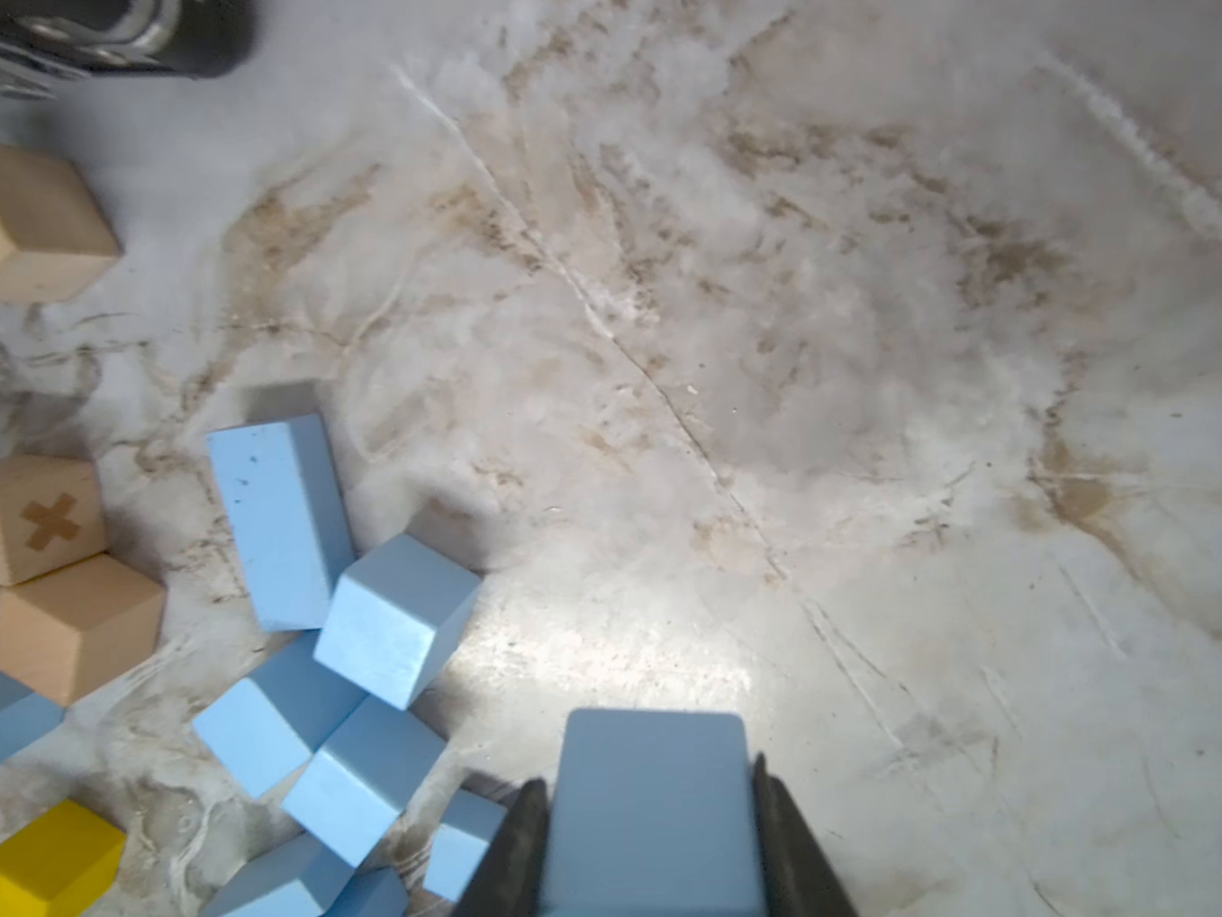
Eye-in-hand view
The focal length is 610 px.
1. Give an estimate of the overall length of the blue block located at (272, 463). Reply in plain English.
The maximum extent of the blue block located at (272, 463) is roughly 0.060 m.
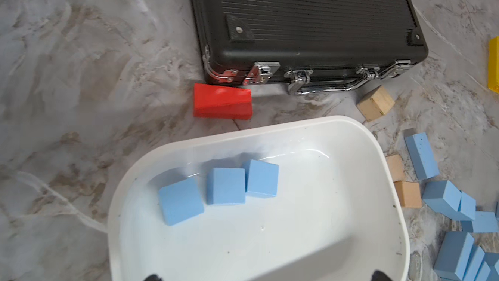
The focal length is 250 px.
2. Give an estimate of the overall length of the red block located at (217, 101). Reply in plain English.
The maximum extent of the red block located at (217, 101) is roughly 0.059 m.
